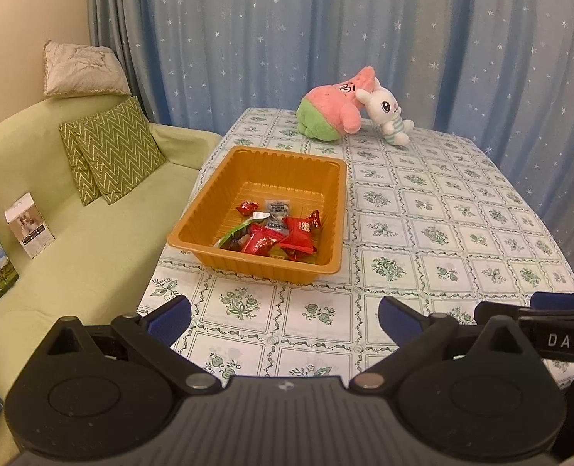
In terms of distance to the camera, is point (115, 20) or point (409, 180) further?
point (115, 20)

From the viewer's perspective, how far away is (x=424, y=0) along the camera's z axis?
0.593m

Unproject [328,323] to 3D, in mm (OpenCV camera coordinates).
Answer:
(52, 113, 344)

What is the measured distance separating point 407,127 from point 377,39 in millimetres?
378

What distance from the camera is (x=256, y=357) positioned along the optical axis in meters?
0.307

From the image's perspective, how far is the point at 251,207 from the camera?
476mm

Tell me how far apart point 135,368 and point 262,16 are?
1149 millimetres

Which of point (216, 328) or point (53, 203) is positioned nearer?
point (216, 328)

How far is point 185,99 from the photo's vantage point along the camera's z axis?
1.242 m

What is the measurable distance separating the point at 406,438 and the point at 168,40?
147.9 centimetres

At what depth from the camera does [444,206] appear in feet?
1.747

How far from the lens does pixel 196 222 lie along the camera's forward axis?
1.288ft

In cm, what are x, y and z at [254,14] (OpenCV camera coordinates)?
(-12.3, -81.9, 84.7)

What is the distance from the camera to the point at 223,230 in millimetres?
456

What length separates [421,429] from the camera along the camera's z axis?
42mm

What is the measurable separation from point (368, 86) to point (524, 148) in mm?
721

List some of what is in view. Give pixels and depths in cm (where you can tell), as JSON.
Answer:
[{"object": "orange plastic tray", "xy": [201, 237]}, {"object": "green sofa", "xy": [62, 254], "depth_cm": 80.5}, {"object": "white bunny plush", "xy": [388, 110], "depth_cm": 65.8}]

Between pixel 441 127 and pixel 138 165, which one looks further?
pixel 138 165
